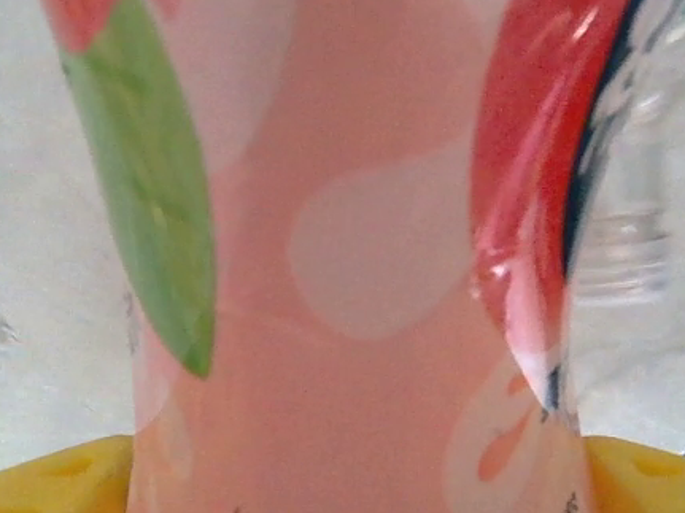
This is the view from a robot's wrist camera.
How far would I have to move to get from point (50, 115) to point (104, 273) in a straight line, in cm? Roughly is fine. Don't use digits. five centimetres
How far would I have to move to get from point (596, 331) to point (30, 186) in a straight line, in cm? Roughly is fine. Don't use digits. nineteen centimetres
How far would I have to move to get from point (661, 65) to point (23, 253) in a straight line, in cm? Roughly is fine. Don't use digits. twenty-three centimetres
From this vantage point, how far off is point (661, 65), in cm? Roughly is fine. Don't use digits. twenty-three centimetres
Work out how far point (30, 186) is from the camera's viewpoint. Measure in cm. Roughly is fine. Don't use digits. eighteen centimetres
Find out if point (628, 475) is farther than 10 centimetres from the camera
Answer yes or no. no
